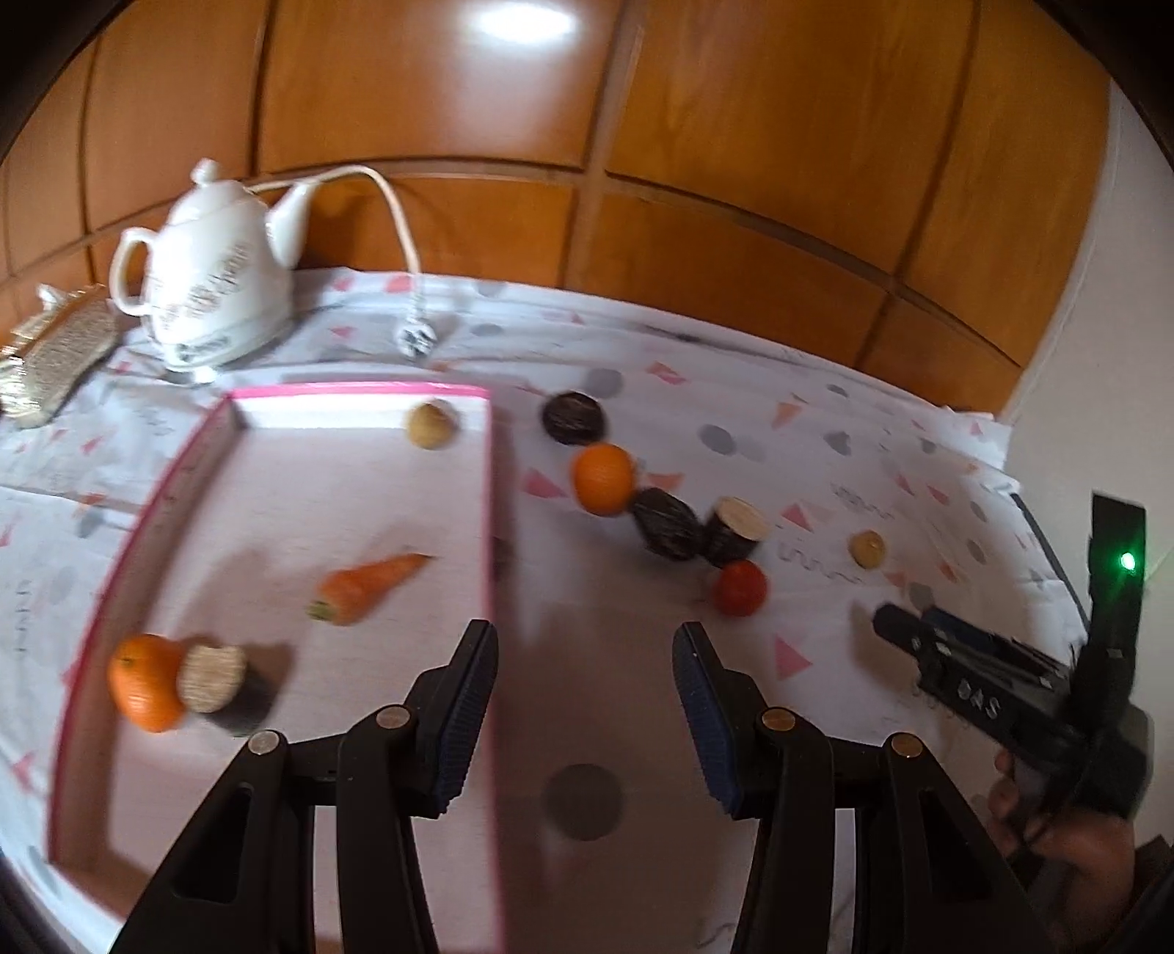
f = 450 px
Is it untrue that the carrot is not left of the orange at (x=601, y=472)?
yes
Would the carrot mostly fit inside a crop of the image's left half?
yes
